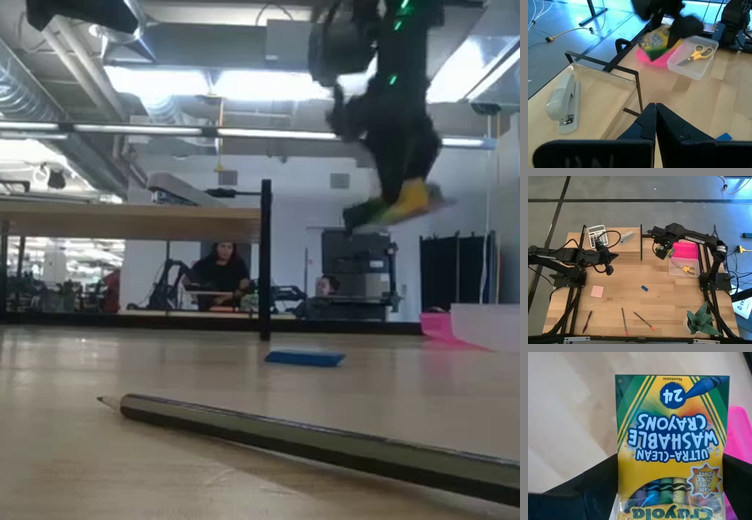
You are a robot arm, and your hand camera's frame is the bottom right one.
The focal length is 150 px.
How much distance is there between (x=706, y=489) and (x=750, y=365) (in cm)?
25.3

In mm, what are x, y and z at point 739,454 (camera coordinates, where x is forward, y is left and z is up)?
(282, -199, -38)

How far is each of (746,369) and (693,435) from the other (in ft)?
0.793

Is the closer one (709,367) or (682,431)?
(682,431)

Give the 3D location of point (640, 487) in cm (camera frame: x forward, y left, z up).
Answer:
(8.9, 0.0, -3.1)

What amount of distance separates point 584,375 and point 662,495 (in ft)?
0.701

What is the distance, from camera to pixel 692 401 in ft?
0.279

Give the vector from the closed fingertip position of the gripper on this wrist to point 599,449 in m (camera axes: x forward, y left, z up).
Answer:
(0.157, 0.089, -0.004)

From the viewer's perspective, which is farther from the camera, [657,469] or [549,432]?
[549,432]

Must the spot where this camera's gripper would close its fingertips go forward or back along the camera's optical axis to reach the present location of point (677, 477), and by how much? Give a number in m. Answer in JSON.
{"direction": "back", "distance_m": 0.021}

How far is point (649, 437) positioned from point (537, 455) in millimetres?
250

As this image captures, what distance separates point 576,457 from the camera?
0.267m

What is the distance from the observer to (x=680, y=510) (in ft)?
0.293

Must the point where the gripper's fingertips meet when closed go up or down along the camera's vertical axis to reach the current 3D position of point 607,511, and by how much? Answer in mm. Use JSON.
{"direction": "down", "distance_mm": 22}

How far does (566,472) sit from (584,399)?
132mm

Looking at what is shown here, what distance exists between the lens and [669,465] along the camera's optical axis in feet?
0.284

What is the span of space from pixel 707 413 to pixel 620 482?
0.065m

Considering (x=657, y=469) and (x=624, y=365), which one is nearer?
(x=657, y=469)

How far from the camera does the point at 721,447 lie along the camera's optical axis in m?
0.086

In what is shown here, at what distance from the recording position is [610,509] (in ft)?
0.283

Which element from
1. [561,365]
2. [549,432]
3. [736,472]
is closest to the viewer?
[736,472]

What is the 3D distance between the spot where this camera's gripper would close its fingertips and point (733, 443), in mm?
231

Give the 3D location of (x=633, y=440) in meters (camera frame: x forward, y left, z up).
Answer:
(0.088, 0.004, -0.003)

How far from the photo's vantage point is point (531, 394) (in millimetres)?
236

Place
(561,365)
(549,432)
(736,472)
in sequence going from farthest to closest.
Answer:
(549,432), (561,365), (736,472)

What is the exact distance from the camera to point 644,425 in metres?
0.087

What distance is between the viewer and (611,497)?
0.086 metres
